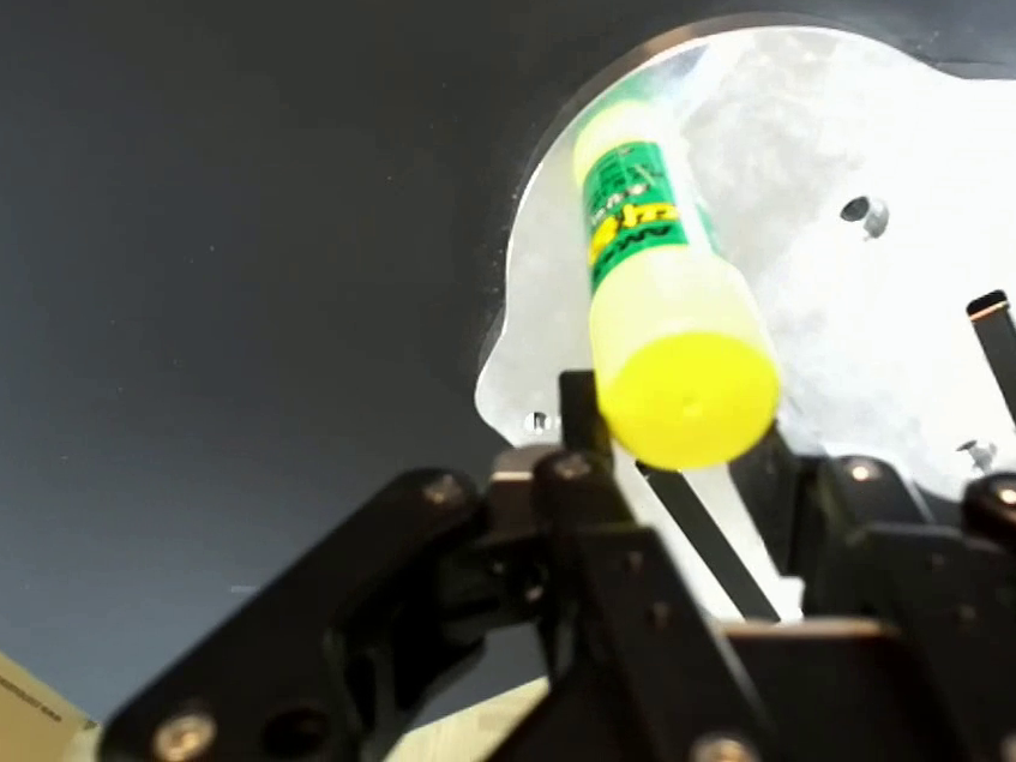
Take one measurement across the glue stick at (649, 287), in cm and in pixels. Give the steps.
Real span ≈ 2.6 cm
Opposite edges: (590, 307), (728, 262)
Span in pixels = √((728 - 590)² + (307 - 262)²) = 145 px
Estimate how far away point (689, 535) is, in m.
0.32
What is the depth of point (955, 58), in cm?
24.7
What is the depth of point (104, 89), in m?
0.25
